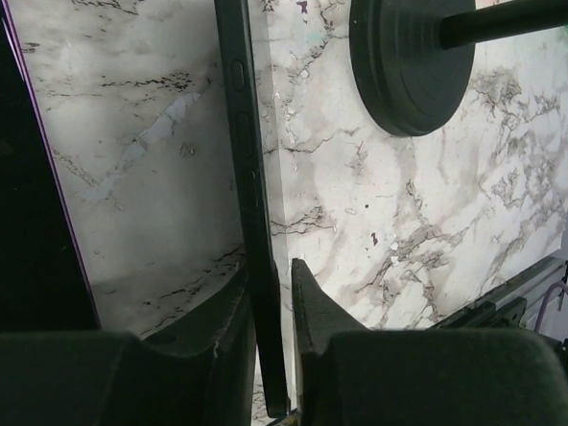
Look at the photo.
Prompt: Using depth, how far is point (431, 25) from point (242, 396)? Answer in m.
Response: About 0.201 m.

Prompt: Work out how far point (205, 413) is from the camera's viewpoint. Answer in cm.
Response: The camera is 6.0 cm from point (205, 413).

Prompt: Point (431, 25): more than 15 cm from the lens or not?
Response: Yes.

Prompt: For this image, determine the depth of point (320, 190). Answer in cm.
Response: The depth is 19.5 cm.

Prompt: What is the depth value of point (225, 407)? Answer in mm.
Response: 71 mm.

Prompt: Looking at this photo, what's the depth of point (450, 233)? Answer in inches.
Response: The camera is 12.2 in from point (450, 233).

